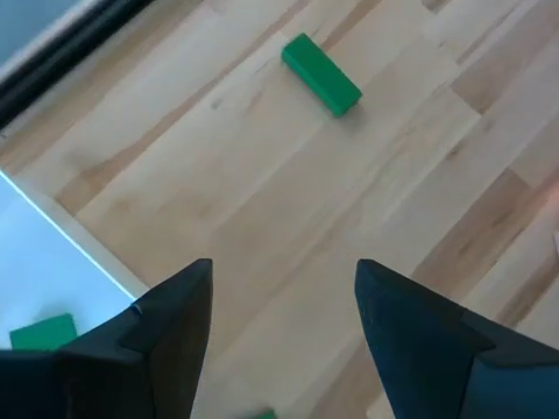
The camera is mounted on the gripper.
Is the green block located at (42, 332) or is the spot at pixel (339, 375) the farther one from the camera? Between the green block located at (42, 332) and the spot at pixel (339, 375), the more distant from the lens is the spot at pixel (339, 375).
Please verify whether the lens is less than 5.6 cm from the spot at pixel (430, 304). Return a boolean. False
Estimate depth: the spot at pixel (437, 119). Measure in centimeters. From the lens, the spot at pixel (437, 119) is about 33.3 cm away.
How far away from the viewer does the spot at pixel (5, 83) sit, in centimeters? The camera sees the spot at pixel (5, 83) at a depth of 28.7 cm.
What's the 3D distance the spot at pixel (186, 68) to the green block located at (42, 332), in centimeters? The spot at pixel (186, 68) and the green block located at (42, 332) are 23.3 cm apart.
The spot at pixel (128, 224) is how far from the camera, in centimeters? The camera sees the spot at pixel (128, 224) at a depth of 29.4 cm.
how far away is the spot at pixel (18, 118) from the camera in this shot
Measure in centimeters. The camera depth at the spot at pixel (18, 118) is 29.8 cm.
